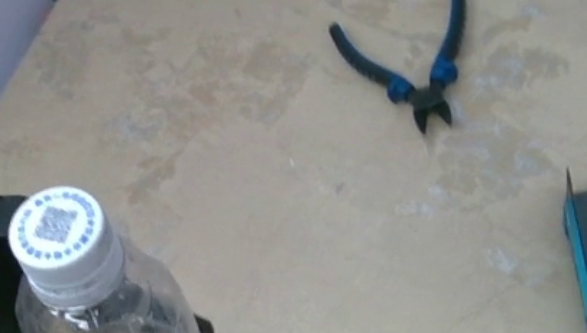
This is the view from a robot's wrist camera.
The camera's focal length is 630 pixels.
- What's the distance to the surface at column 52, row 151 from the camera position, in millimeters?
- 684 millimeters or so.
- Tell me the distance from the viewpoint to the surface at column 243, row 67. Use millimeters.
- Looks like 635 millimeters.
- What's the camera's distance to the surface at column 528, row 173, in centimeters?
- It's 48.7 centimeters away.
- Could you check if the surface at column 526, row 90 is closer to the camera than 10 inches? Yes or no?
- No
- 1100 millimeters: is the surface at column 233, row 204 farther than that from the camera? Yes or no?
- No
